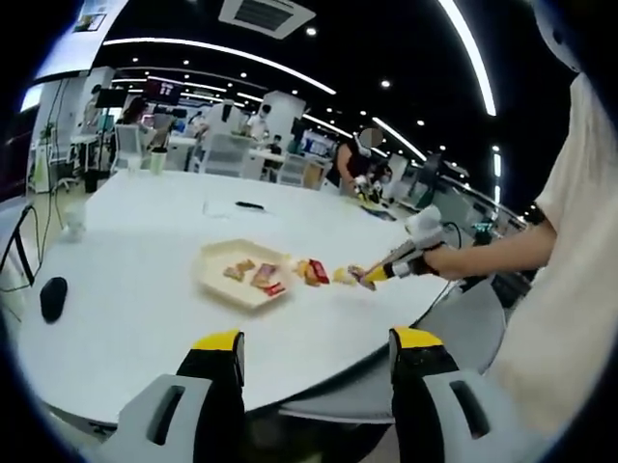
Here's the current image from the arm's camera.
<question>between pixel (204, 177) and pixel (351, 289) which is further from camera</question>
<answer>pixel (204, 177)</answer>
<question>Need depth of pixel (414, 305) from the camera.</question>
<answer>approx. 0.535 m</answer>
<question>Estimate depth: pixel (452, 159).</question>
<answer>approx. 4.499 m</answer>
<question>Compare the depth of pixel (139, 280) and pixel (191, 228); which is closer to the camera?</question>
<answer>pixel (139, 280)</answer>
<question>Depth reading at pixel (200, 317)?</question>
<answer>approx. 0.284 m</answer>
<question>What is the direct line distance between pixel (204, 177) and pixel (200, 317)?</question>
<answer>approx. 0.957 m</answer>
